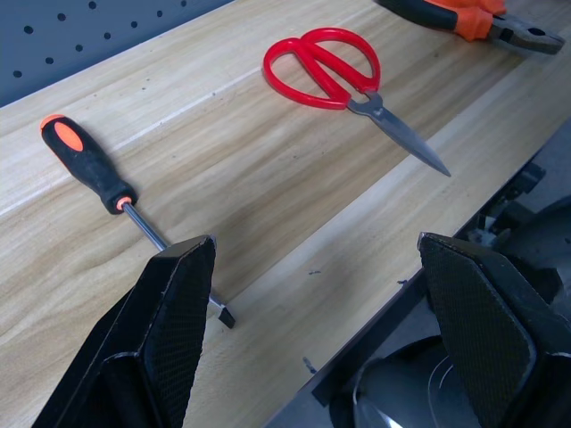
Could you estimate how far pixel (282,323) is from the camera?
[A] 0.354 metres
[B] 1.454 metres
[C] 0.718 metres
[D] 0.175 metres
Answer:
[D] 0.175 metres
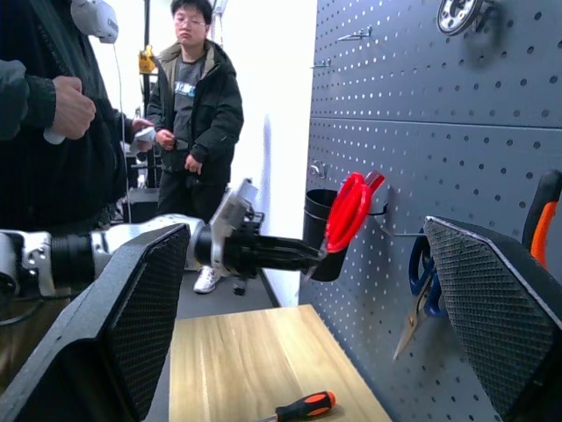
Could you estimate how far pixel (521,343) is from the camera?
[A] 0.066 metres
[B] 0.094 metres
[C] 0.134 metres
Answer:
[A] 0.066 metres
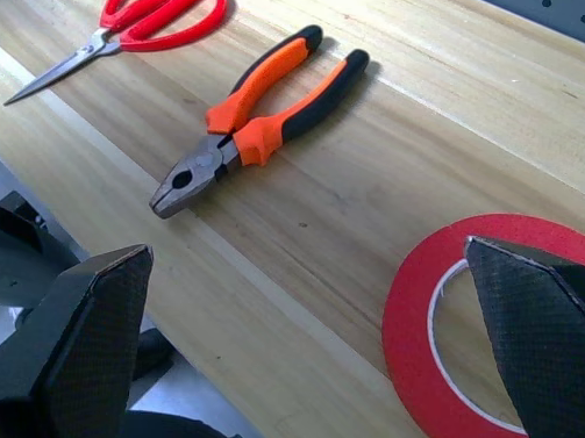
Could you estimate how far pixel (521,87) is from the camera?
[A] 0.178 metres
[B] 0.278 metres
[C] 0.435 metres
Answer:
[B] 0.278 metres
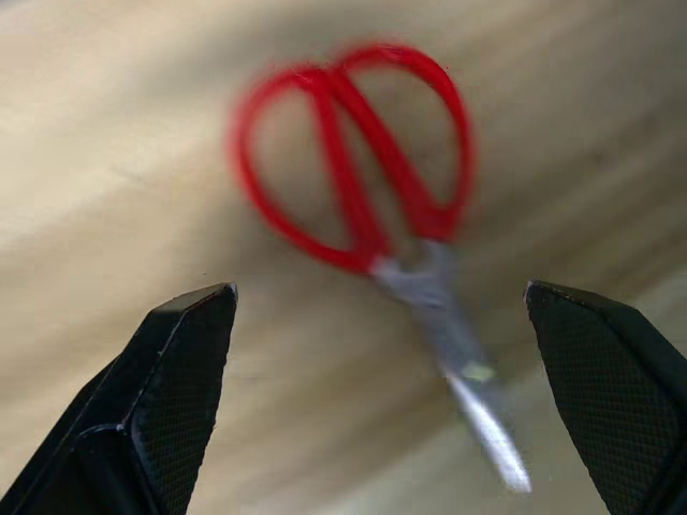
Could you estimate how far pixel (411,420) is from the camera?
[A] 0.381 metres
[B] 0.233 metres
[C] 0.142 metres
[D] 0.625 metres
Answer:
[C] 0.142 metres
